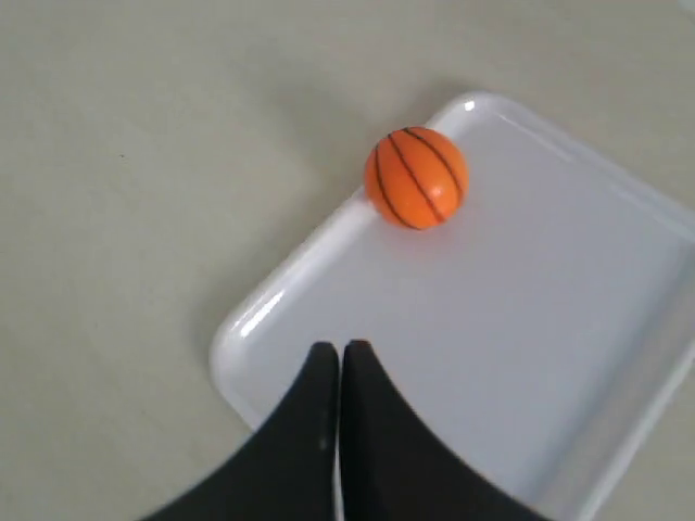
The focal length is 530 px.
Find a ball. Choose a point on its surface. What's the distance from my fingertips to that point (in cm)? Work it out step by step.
Where the fingertips would meet: at (343, 380), depth ≈ 12.0 cm
Ball: at (417, 178), depth ≈ 28.1 cm
Forward = object depth − fingertip depth = 28.1 − 12.0 = 16.1 cm
Right of the fingertips ≈ 3.8 cm
Down from the fingertips ≈ -6.3 cm
Total distance = √(forward² + right² + down²) = √(16.1² + 3.8² + (-6.3)²) = 17.7 cm
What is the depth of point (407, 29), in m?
0.400
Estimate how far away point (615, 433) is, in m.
0.269
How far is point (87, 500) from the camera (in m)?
0.277
